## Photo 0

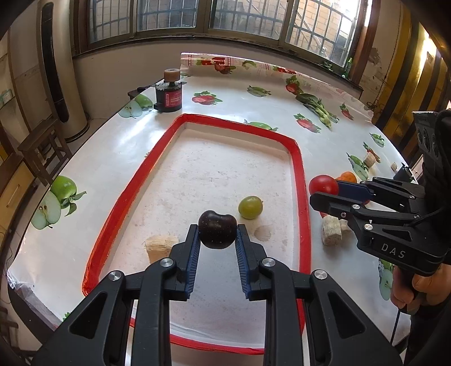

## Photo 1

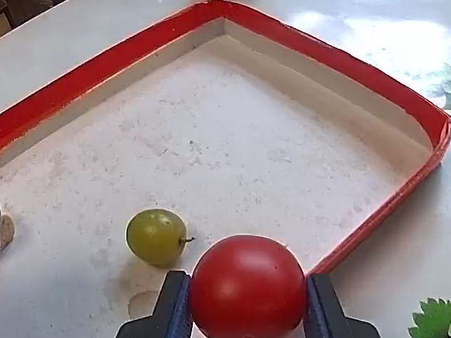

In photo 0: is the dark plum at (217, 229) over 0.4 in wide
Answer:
yes
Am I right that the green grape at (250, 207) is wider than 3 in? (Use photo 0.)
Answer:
no
